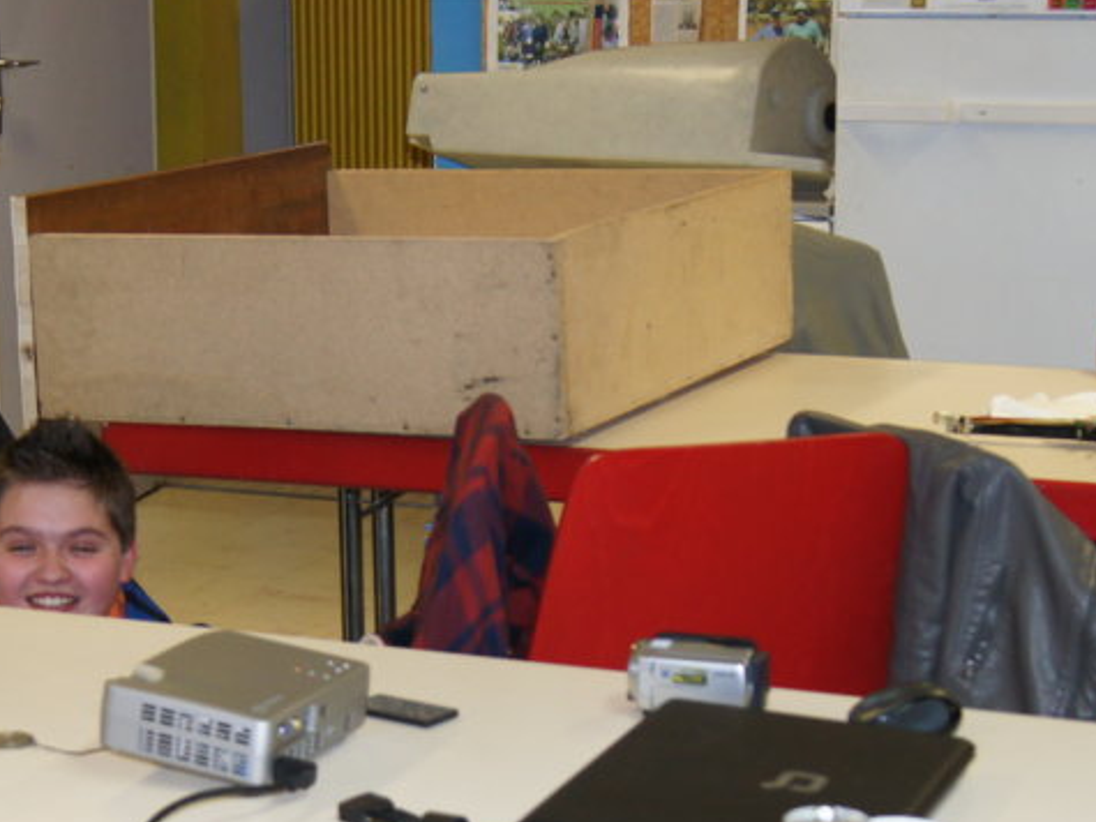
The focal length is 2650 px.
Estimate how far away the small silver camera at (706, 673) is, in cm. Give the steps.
Endpoints: (625, 671), (769, 667)
Physical span ≈ 11.3 cm
Span in pixels = √((769 − 625)² + (671 − 667)²) = 144 px
Distance = focal length × physical span / span in pixels = 2650 × 11.3 / 144 = 208.0 cm
